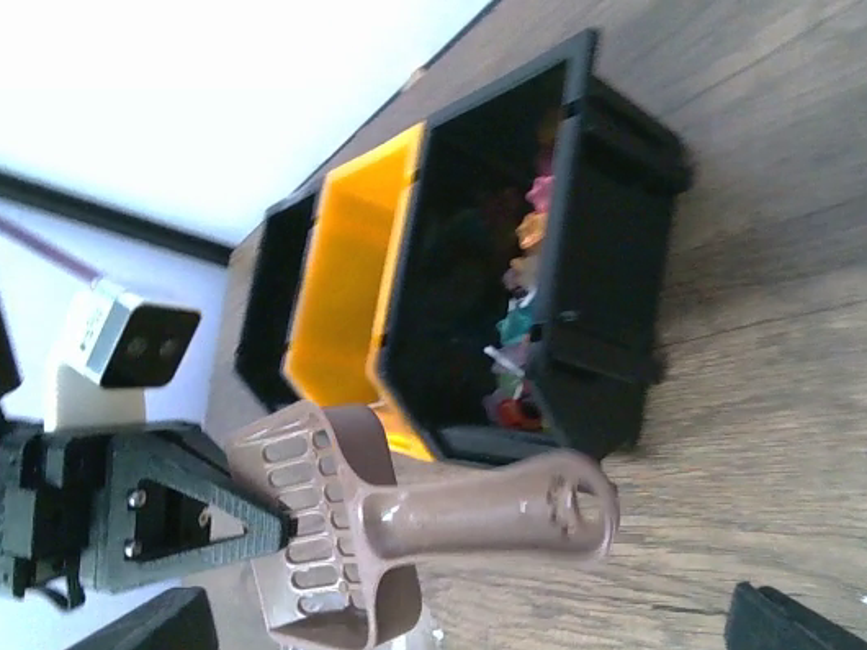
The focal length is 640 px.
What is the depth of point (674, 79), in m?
0.31
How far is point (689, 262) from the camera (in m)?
0.28
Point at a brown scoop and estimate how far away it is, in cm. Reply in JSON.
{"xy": [341, 590], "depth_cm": 24.2}
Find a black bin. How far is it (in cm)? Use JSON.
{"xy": [620, 164], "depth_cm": 26.1}
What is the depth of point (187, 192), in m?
0.80
